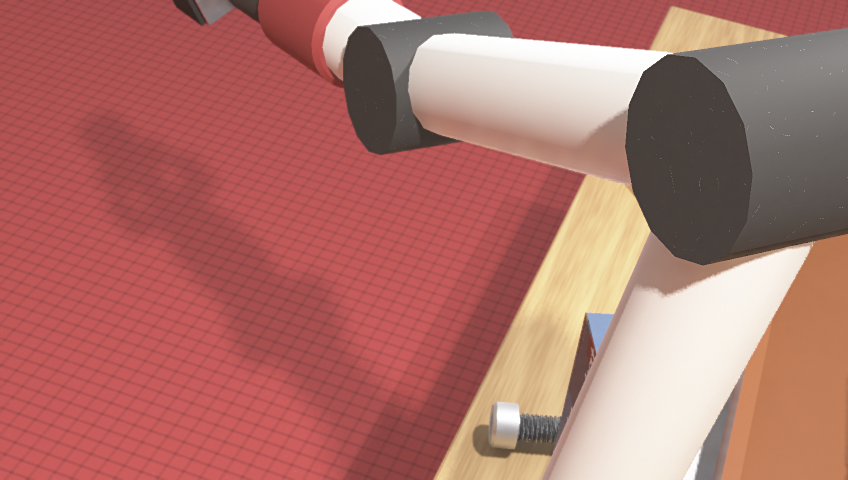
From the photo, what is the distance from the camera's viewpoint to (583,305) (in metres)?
1.16

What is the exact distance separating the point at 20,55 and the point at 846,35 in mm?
2333

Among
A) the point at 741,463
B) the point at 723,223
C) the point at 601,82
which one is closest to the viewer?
the point at 723,223

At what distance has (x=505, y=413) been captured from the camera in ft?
3.30

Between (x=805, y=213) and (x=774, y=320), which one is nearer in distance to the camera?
(x=805, y=213)

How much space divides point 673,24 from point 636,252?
422mm

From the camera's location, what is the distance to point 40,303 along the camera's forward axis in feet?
6.92

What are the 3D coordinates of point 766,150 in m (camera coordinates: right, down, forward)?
(0.102, -0.027, 0.447)

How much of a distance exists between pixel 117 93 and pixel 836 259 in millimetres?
1613

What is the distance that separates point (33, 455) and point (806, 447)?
1.12 metres

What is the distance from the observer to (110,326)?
2087 millimetres

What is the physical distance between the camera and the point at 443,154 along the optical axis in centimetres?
254.4

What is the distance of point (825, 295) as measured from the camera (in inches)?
47.41

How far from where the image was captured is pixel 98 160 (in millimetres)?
2410

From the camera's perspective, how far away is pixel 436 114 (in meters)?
0.72

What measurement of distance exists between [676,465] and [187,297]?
163.8cm

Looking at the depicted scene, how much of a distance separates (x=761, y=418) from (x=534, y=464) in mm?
179

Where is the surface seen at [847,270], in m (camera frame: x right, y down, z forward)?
(0.348, 0.025, 1.236)

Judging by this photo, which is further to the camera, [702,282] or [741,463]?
[741,463]

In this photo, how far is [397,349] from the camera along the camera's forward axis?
211.9cm

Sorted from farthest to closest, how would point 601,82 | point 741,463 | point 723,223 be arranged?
1. point 741,463
2. point 601,82
3. point 723,223

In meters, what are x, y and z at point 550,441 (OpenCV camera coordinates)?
(0.086, 0.137, 1.019)

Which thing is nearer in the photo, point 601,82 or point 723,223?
point 723,223
